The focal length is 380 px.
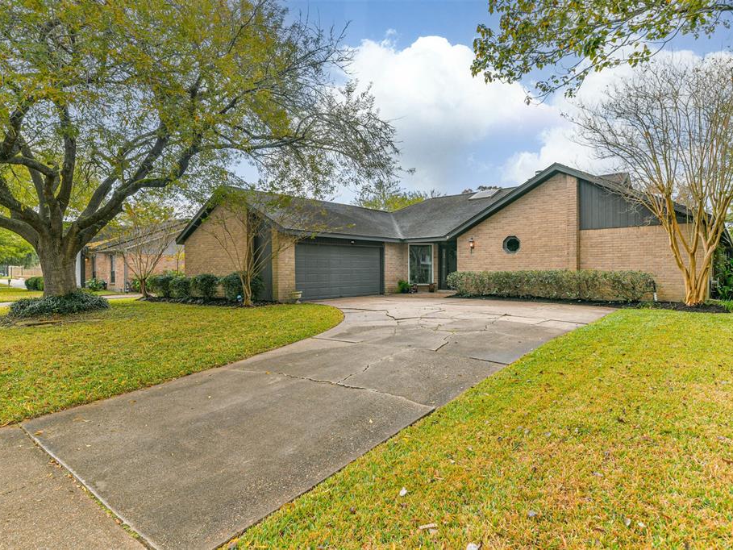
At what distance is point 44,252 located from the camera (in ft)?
36.0

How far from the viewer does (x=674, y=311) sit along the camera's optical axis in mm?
9042

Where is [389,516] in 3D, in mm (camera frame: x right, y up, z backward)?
(135, -1410, -2215)

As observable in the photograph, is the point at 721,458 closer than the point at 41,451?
Yes

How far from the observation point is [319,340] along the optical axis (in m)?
7.05

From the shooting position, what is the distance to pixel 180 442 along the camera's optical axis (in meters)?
3.31

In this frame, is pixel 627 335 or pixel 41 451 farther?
pixel 627 335

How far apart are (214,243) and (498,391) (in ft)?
46.3

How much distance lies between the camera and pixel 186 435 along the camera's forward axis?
344 centimetres

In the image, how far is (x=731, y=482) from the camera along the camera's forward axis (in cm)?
229

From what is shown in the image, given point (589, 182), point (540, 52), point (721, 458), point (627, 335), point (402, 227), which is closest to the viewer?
point (721, 458)

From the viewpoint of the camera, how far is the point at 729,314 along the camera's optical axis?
27.0ft

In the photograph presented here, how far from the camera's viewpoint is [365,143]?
9290 millimetres

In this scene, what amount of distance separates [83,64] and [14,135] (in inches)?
79.1

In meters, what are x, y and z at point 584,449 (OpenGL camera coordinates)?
(1.63, -1.31, -2.78)

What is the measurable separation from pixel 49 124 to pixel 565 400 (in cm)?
969

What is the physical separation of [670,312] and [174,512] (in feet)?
35.2

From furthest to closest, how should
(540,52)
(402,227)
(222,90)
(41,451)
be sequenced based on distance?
(402,227), (222,90), (540,52), (41,451)

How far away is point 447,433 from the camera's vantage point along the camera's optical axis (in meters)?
3.19

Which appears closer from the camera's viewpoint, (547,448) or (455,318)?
(547,448)

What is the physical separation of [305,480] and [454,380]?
2.42 m

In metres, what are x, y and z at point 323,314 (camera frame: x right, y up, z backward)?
(-1.12, -1.06, -10.14)

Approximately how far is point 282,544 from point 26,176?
597 inches
